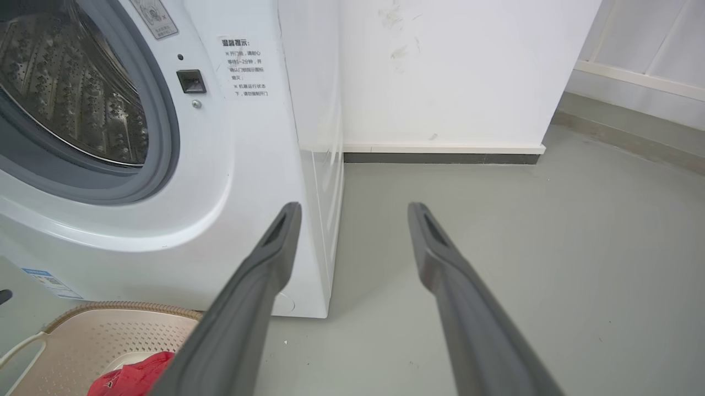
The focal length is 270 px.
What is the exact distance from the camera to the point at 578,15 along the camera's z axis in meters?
0.652

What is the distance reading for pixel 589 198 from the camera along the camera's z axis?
80.3 cm

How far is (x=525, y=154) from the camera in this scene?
0.919 meters

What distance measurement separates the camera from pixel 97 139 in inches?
22.25

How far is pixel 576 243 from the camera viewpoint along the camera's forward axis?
2.223ft

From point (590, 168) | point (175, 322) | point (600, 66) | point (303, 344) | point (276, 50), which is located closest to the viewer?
point (276, 50)

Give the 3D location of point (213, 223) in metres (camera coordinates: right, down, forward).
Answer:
(-0.182, 0.039, 0.362)

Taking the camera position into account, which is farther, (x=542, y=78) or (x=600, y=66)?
(x=600, y=66)

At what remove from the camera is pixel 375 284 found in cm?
62.0

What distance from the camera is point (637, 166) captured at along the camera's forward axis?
2.983 ft

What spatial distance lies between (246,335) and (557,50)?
96.7 cm

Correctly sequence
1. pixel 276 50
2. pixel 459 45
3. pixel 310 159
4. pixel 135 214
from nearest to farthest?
pixel 276 50 < pixel 310 159 < pixel 135 214 < pixel 459 45

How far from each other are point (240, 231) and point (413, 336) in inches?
15.36

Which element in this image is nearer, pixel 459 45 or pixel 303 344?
pixel 303 344

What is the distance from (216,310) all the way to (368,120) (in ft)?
2.865

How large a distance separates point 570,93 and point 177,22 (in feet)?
5.072

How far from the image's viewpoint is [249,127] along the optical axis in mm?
267

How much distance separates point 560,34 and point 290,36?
0.798 m

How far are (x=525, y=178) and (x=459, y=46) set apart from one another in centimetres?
48.1

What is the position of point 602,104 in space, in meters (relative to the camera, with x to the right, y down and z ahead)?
(1.101, -0.393, 1.144)

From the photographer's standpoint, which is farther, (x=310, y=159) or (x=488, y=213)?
(x=488, y=213)

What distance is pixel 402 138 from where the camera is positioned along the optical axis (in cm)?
92.0

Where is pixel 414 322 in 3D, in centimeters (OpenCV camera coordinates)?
(13.0, 26.1, 55.0)
